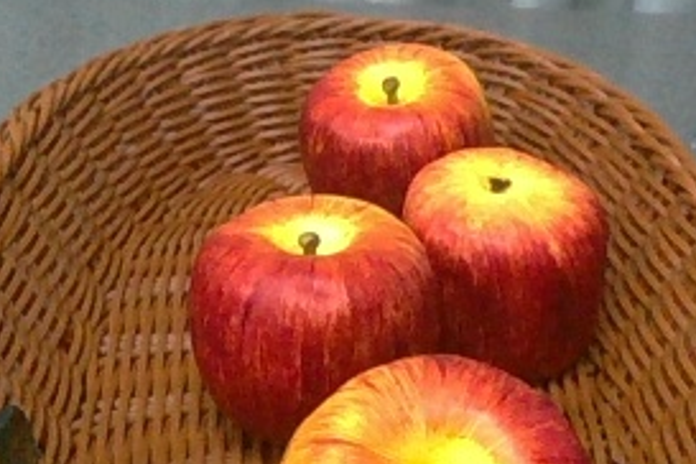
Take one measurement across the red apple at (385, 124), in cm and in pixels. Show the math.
Real size ≈ 7.2 cm
Edge pixels: (309, 183), (464, 64)
Size in the image = sqrt((464 - 309)^2 + (183 - 64)^2) = 195 px
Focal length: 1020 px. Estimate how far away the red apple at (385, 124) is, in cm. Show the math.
Distance from the camera = focal length * real size / size in the image = 1020 * 7.2 / 195 = 37.7 cm
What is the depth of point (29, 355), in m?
0.30
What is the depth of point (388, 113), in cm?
35.1
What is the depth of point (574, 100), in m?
0.40
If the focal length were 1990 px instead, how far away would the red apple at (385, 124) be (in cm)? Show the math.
Distance from the camera = focal length * real size / size in the image = 1990 * 7.2 / 195 = 73.5 cm
